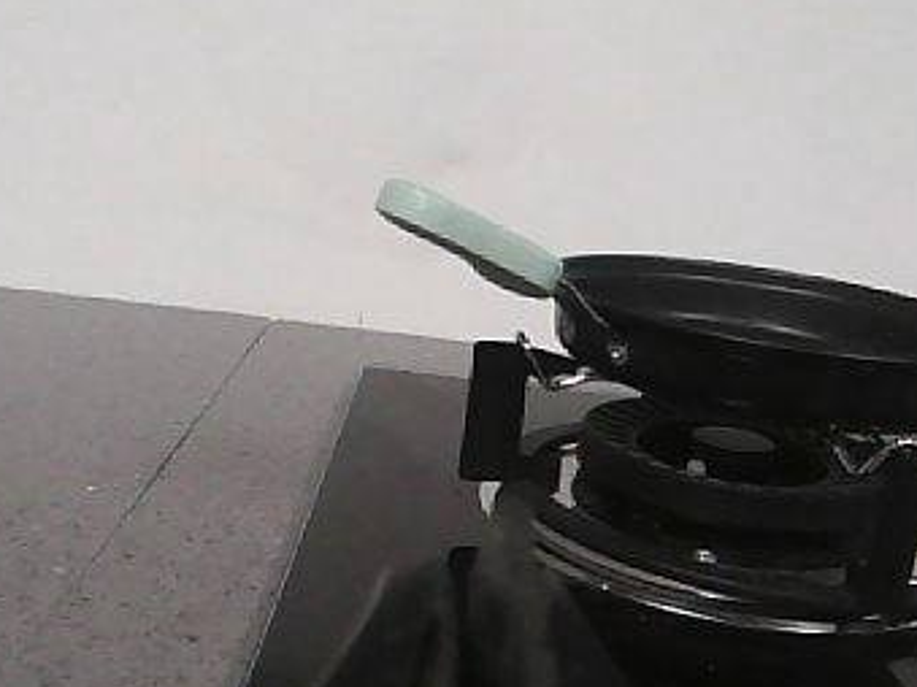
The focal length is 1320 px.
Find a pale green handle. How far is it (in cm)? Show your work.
Pixel: (509, 258)
Opposite edges: (379, 195), (555, 283)
Size in pixels = sqrt((555 - 379)^2 + (283 - 195)^2) = 197 px
Real size ≈ 5.9 cm
Distance = focal length * real size / size in pixels = 1320 * 5.9 / 197 = 39.5 cm
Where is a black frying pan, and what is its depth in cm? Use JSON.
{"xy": [693, 339], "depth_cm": 39.4}
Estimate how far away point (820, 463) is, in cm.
44.7
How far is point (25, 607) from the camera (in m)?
0.376
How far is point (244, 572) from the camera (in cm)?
41.5
